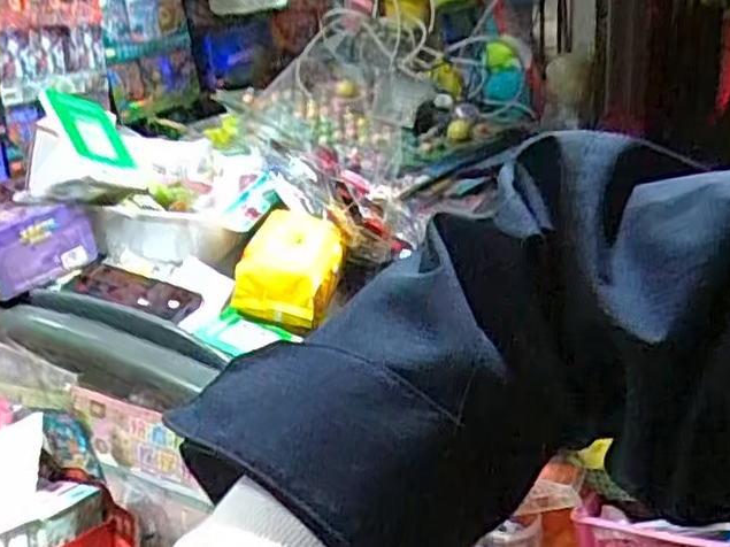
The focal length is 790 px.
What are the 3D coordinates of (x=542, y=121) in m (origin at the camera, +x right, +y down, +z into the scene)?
(0.425, -0.366, 1.896)

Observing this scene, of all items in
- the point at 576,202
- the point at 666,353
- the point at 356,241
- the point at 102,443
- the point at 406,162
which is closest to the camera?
the point at 666,353

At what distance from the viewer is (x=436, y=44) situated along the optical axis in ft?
5.660

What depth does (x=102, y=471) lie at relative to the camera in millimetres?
917

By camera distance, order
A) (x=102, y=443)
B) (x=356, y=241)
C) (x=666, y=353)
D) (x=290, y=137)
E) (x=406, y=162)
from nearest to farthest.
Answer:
1. (x=666, y=353)
2. (x=102, y=443)
3. (x=356, y=241)
4. (x=290, y=137)
5. (x=406, y=162)

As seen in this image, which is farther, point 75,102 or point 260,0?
point 260,0

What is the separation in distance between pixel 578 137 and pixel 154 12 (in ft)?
4.253

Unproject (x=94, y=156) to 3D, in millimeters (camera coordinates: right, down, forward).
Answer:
(-367, -159, 1064)

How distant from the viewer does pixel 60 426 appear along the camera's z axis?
91.8 centimetres

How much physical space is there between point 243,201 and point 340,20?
930 mm

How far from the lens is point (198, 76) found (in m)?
1.514

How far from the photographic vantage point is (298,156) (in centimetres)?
119.4

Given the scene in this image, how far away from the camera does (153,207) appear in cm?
107.4

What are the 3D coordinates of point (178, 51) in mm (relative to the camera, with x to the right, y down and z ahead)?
(-355, -424, 1494)

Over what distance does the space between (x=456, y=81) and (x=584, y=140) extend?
1530 mm

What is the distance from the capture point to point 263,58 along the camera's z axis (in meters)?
1.804

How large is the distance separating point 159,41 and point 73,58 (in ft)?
0.747

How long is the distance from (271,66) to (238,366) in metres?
1.605

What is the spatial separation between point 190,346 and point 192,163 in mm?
349

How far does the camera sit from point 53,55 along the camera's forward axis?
1.237m

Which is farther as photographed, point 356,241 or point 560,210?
point 356,241

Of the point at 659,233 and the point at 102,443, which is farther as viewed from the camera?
the point at 102,443

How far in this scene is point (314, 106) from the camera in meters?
1.469
